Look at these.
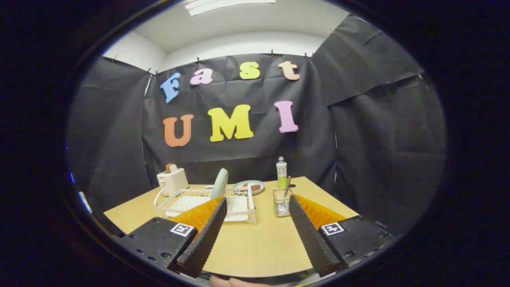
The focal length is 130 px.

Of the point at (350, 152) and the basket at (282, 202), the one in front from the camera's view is the basket at (282, 202).
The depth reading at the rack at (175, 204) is 0.467 m.
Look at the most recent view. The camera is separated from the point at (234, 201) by 0.540 m.
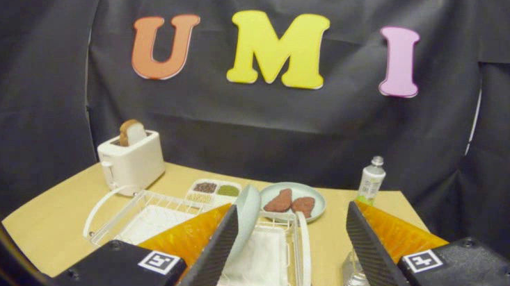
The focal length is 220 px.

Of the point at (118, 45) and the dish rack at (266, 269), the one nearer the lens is the dish rack at (266, 269).
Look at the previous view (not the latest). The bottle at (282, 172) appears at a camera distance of 0.693 m.
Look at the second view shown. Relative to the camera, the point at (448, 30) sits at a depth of 0.524 m.
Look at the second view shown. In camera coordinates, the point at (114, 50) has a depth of 0.746 m.
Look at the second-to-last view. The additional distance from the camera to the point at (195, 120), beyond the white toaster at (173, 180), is 0.328 m.
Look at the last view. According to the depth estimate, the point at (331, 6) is 0.605 m from the camera.
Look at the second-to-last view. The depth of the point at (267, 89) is 1.000 m.
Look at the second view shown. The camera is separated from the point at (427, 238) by 0.077 m.
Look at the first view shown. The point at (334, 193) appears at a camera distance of 0.969 m.
